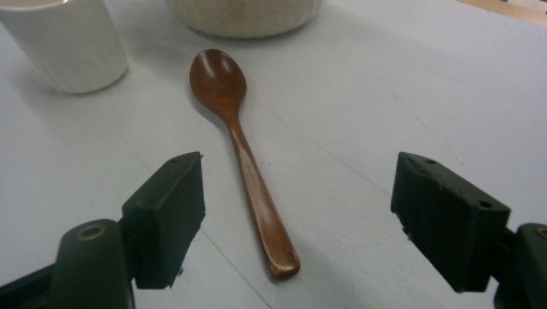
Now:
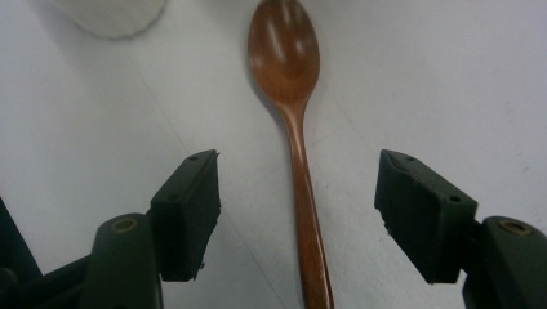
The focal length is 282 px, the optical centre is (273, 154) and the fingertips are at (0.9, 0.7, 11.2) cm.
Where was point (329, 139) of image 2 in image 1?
[265, 132]
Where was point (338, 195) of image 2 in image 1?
[282, 169]
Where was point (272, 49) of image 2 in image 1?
[207, 74]
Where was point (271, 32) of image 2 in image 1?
[205, 64]
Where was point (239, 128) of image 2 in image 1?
[187, 137]
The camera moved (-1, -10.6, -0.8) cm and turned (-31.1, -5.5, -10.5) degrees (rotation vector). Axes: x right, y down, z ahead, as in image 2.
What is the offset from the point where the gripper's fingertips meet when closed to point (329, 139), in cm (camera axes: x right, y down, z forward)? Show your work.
Match in image 1: (265, 132)
Lens distortion: small
Corrected for the turn = (265, 132) rotated by (31.1, 5.5, 10.5) degrees = (316, -46)
Shift in y = -46 − 139 = -185 px
Pixels from centre = -46 − 154 = -200 px
Depth = (focal length × move down − pixels from centre × move ahead) ÷ shift = (282 × (-10.6) − (-200) × (-0.8)) ÷ (-185) = (-2989.2 − 160) ÷ (-185) = -3149.2 ÷ (-185) = 17.0 cm
Right of the camera = (x − centre x) × depth ÷ focal length = (329 − 273) × 17.0 ÷ 282 = 3.4 cm
Down from the camera = (y − centre y) × depth ÷ focal length = (139 − 154) × 17.0 ÷ 282 = -0.9 cm
From the fingertips = (right, down, depth) − fingertips = (3.4, -0.9, 17.0) − (0.9, 0.7, 11.2) = (2.5, -1.6, 5.8) cm
If I closed now, would that point be between the fingertips? no
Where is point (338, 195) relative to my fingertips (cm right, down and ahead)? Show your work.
Match in image 1: (282, 169)
Lens distortion: small
Corrected for the turn = (282, 169) rotated by (31.1, 5.5, 10.5) degrees = (325, 9)
Shift in y = 9 − 195 = -186 px
Pixels from centre = 9 − 154 = -145 px
Depth = (focal length × move down − pixels from centre × move ahead) ÷ shift = (282 × (-10.6) − (-145) × (-0.8)) ÷ (-186) = (-2989.2 − 116) ÷ (-186) = -3105.2 ÷ (-186) = 16.7 cm
Right of the camera = (x − centre x) × depth ÷ focal length = (338 − 273) × 16.7 ÷ 282 = 3.8 cm
Down from the camera = (y − centre y) × depth ÷ focal length = (195 − 154) × 16.7 ÷ 282 = 2.4 cm
From the fingertips = (right, down, depth) − fingertips = (3.8, 2.4, 16.7) − (0.9, 0.7, 11.2) = (2.9, 1.7, 5.5) cm
If I closed now, would that point be between the fingertips? no
